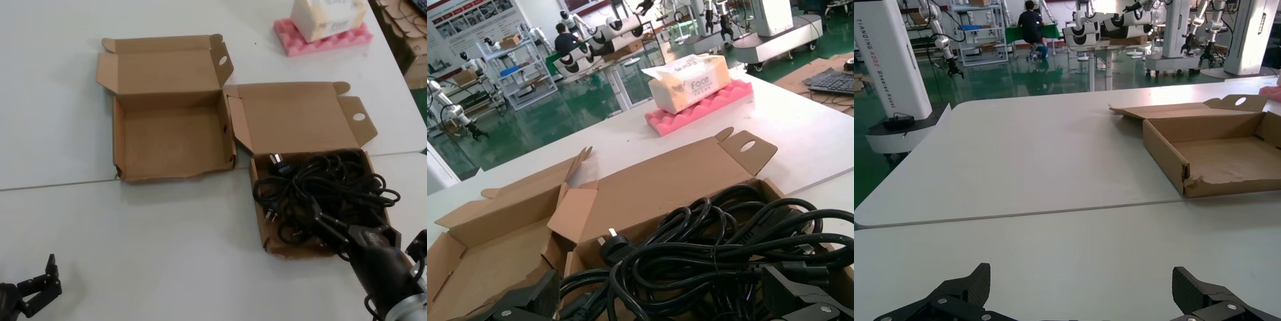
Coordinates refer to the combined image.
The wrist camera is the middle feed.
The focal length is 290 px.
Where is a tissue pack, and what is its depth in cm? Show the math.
Position in the image: (688, 80)
Edges: (651, 93), (727, 70)
Apparent size = √((727 - 651)² + (93 - 70)²) = 79 px
Real size ≈ 17.4 cm
Depth = focal length × real size / apparent size = 290 × 17.4 / 79 = 63.9 cm
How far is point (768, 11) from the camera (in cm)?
220.8
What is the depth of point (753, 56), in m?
2.299
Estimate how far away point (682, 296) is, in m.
0.234
